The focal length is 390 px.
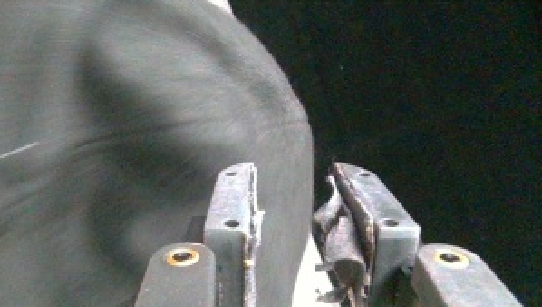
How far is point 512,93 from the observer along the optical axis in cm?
94.3

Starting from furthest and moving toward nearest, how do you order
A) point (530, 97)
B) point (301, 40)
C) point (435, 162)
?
point (301, 40)
point (435, 162)
point (530, 97)

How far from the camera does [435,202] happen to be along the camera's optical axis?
3.607 ft

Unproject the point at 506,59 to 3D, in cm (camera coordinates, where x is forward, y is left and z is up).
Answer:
(93.9, -54.8, 21.8)

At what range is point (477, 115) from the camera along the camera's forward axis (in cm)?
99.8

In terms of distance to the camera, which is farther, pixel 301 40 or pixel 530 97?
pixel 301 40

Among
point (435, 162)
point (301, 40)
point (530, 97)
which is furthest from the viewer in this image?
point (301, 40)

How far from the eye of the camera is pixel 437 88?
1047 mm

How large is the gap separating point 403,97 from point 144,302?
1.129m

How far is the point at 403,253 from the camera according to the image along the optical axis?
8.0 centimetres

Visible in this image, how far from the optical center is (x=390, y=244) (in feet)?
0.259

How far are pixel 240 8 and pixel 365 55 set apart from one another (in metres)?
0.507

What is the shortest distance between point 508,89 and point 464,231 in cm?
37.9

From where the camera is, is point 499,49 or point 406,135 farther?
point 406,135

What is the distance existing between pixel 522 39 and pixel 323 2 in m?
0.540

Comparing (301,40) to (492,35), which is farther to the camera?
(301,40)

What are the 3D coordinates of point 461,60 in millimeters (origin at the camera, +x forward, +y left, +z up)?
(1002, -473, 228)

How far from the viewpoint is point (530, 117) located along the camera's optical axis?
0.928m

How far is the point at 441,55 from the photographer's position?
1029 mm

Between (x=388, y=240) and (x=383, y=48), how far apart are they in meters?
1.124

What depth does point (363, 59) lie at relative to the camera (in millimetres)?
1159

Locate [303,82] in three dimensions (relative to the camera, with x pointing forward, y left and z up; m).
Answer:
(1.299, -0.105, 0.227)

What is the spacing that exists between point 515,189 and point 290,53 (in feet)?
2.478
